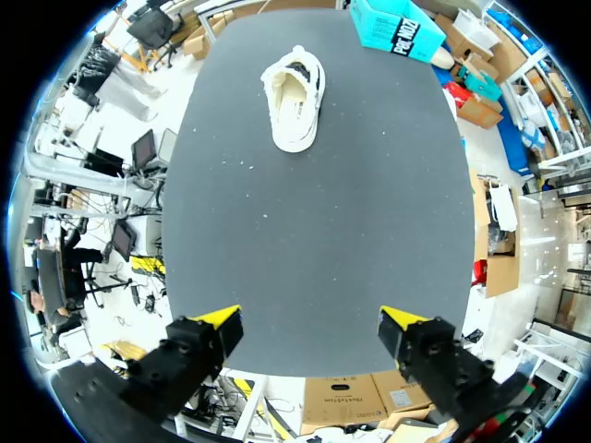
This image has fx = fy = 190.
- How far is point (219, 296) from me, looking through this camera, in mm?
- 331 mm
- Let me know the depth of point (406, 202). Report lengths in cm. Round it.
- 32 cm
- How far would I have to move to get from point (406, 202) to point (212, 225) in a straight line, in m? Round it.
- 0.36 m
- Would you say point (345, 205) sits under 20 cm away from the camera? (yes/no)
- no
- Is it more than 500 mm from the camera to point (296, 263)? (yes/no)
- no
